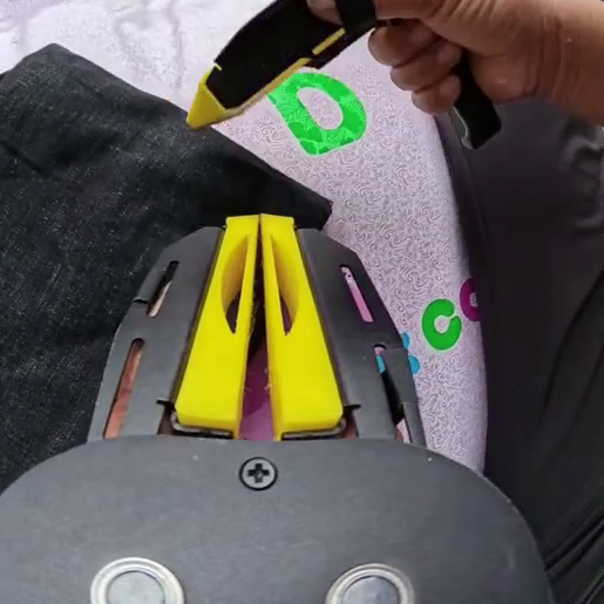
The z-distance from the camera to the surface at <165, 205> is 14 centimeters.
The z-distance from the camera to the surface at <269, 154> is 19 centimeters.
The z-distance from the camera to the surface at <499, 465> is 21 centimeters.
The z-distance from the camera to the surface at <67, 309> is 13 centimeters.
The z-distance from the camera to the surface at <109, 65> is 16 centimeters.
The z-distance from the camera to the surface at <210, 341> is 8 centimeters.
